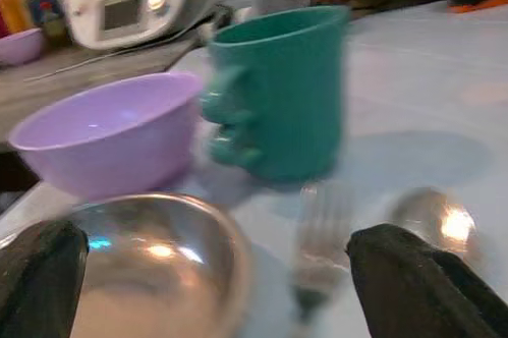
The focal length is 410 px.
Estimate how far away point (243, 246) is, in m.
0.165
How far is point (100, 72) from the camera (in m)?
0.682
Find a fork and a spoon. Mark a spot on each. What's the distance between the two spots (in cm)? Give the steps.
Fork: pixel (321, 264), depth ~ 18.0 cm
Spoon: pixel (428, 213), depth ~ 18.2 cm
Difference in the image plane ~ 5.3 cm
Depth difference = 18.2 - 18.0 = 0.2 cm
Straight-line distance = sqrt(difference in the image plane**2 + depth difference**2) = sqrt(5.3**2 + 0.2**2) = 5.3 cm
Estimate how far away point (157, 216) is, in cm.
21.1
